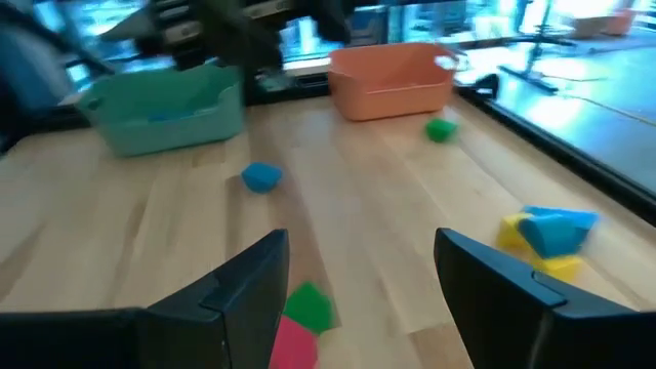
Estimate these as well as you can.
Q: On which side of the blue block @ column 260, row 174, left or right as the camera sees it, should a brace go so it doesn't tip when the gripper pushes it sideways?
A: left
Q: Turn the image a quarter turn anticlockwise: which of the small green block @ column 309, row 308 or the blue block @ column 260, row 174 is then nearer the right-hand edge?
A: the small green block
